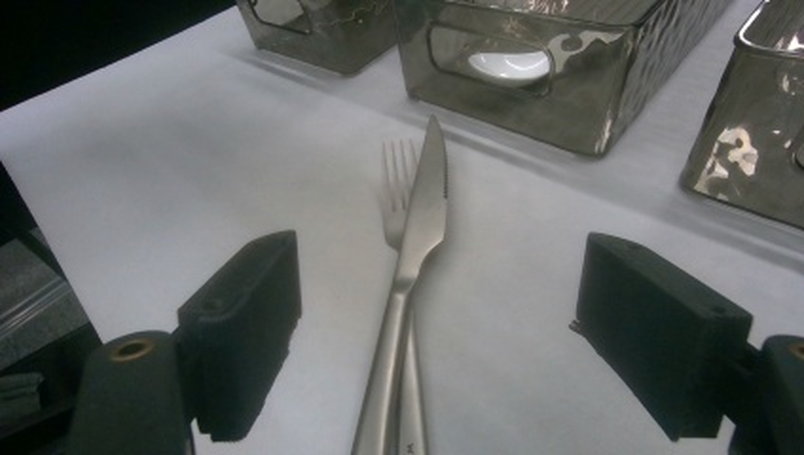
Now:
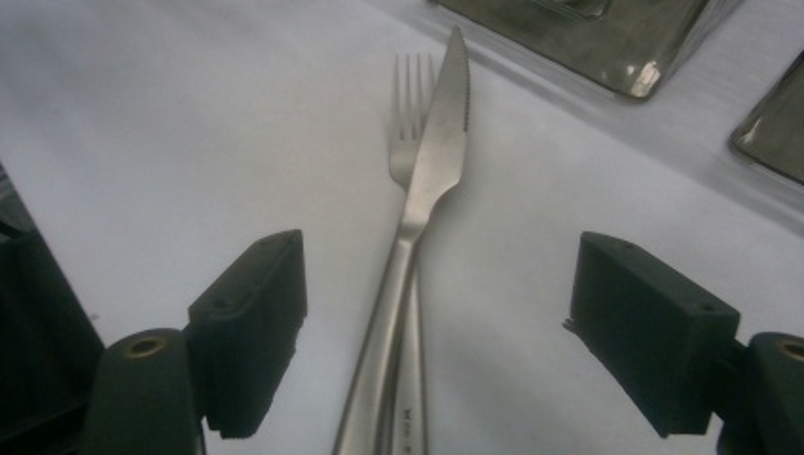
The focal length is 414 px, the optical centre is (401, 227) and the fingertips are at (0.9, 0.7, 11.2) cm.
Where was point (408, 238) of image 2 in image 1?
[402, 291]
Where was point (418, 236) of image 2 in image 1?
[410, 288]
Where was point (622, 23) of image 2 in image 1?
[566, 97]
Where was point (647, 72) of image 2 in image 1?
[597, 133]
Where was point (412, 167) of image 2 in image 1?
[403, 232]
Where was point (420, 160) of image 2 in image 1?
[409, 225]
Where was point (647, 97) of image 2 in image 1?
[604, 153]
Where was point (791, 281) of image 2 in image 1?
[755, 297]
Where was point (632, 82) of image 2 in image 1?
[590, 142]
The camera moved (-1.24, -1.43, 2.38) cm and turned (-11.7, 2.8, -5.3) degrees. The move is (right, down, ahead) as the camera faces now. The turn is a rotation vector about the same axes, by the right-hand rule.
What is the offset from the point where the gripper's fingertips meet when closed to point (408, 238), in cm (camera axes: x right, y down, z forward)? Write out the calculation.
Same point in image 1: (402, 291)
Lens distortion: small
Without the rotation = (402, 291) rotated by (11.7, -2.8, 5.3) degrees = (380, 205)
Shift in y = 205 - 238 = -33 px
Pixels from centre = 205 - 227 = -22 px
Depth = (focal length × move down - pixels from centre × move ahead) / shift = (414 × (-1.43) - (-22) × 2.38) / (-33) = (-592.02 - (-52.36)) / (-33) = -539.66 / (-33) = 16.4 cm
Right of the camera = (x - centre x) × depth / focal length = (408 - 401) × 16.4 / 414 = 0.3 cm
Down from the camera = (y - centre y) × depth / focal length = (238 - 227) × 16.4 / 414 = 0.4 cm
From the fingertips = (right, down, depth) - fingertips = (0.3, 0.4, 16.4) - (0.9, 0.7, 11.2) = (-0.6, -0.3, 5.2) cm
Would the fingertips close on that exact spot? no
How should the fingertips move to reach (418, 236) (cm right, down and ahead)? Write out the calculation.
Same point in image 1: (410, 288)
Lens distortion: small
Without the rotation = (410, 288) rotated by (11.7, -2.8, 5.3) degrees = (388, 203)
Shift in y = 203 - 236 = -33 px
Pixels from centre = 203 - 227 = -24 px
Depth = (focal length × move down - pixels from centre × move ahead) / shift = (414 × (-1.43) - (-24) × 2.38) / (-33) = (-592.02 - (-57.12)) / (-33) = -534.9 / (-33) = 16.2 cm
Right of the camera = (x - centre x) × depth / focal length = (418 - 401) × 16.2 / 414 = 0.7 cm
Down from the camera = (y - centre y) × depth / focal length = (236 - 227) × 16.2 / 414 = 0.4 cm
From the fingertips = (right, down, depth) - fingertips = (0.7, 0.4, 16.2) - (0.9, 0.7, 11.2) = (-0.2, -0.3, 5.0) cm
Would the fingertips close on that exact spot? no
